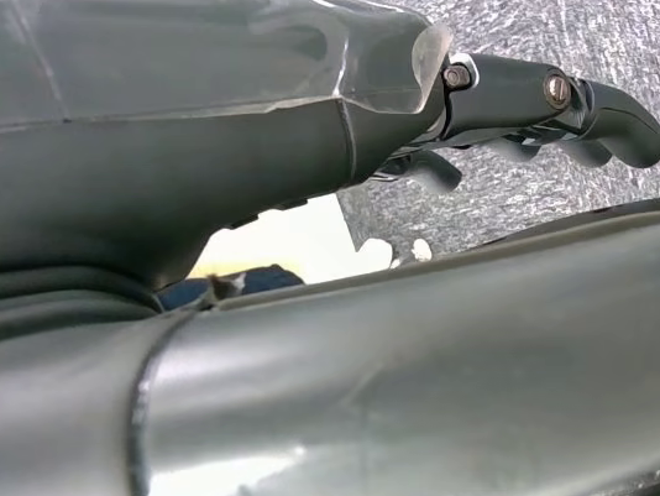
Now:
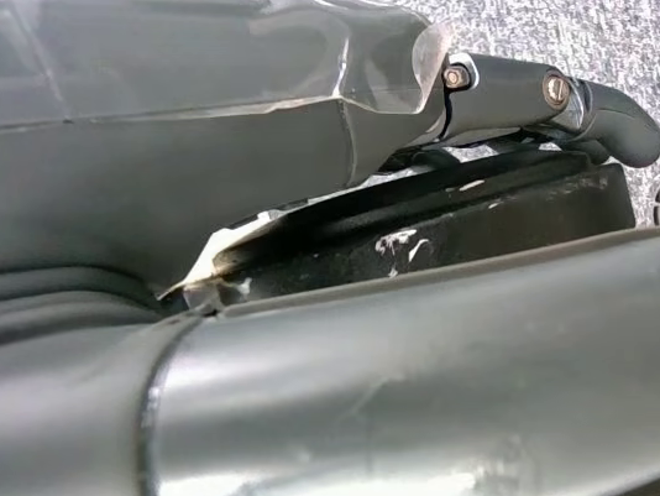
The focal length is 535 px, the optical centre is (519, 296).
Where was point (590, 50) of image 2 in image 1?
out of view
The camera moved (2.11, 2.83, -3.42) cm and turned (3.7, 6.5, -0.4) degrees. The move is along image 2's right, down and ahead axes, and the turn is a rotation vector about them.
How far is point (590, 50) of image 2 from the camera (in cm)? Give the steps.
In image 1: out of view, so can't triangulate
Depth by eye ≈ 74.9 cm
